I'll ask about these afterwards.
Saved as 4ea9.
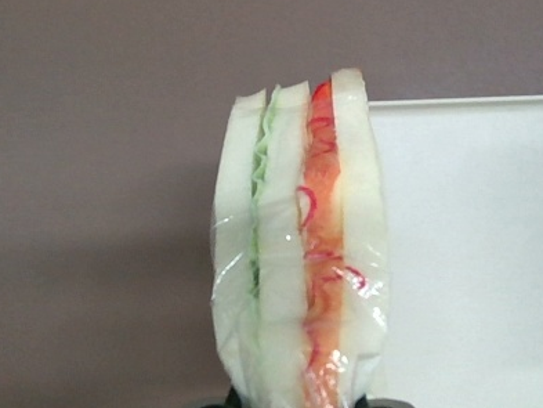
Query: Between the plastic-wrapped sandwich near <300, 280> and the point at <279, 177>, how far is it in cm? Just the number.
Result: 2.9
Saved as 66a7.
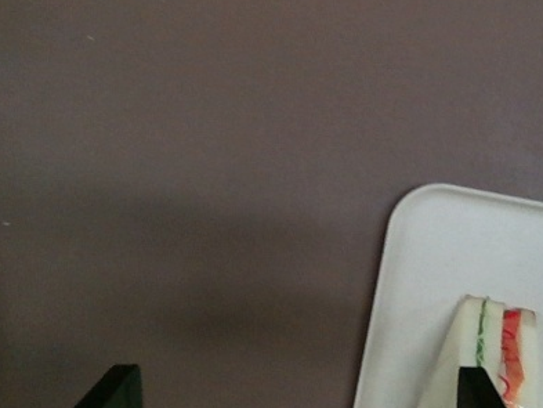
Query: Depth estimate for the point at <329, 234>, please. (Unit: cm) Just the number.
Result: 35.9
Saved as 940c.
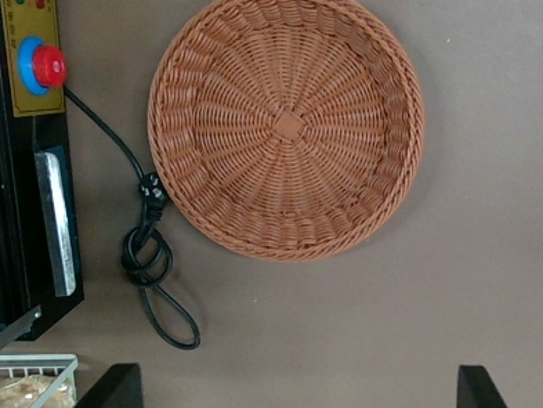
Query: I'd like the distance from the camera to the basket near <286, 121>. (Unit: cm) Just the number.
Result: 60.7
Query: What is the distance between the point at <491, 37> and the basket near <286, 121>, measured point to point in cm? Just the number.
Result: 24.7
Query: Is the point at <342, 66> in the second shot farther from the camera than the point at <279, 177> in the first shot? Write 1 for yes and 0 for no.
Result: 1
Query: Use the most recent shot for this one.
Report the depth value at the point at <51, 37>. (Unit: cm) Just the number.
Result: 60.7
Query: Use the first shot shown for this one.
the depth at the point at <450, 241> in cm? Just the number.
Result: 37.0
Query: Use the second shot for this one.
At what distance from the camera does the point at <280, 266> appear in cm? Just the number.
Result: 36.5
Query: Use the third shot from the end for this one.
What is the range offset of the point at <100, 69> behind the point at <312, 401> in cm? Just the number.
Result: 27.8
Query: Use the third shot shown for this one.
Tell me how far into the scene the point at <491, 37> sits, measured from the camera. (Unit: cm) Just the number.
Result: 56.7
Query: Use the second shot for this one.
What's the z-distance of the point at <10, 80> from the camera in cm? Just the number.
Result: 39.4
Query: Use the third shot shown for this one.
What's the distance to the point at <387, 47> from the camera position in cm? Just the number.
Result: 53.0
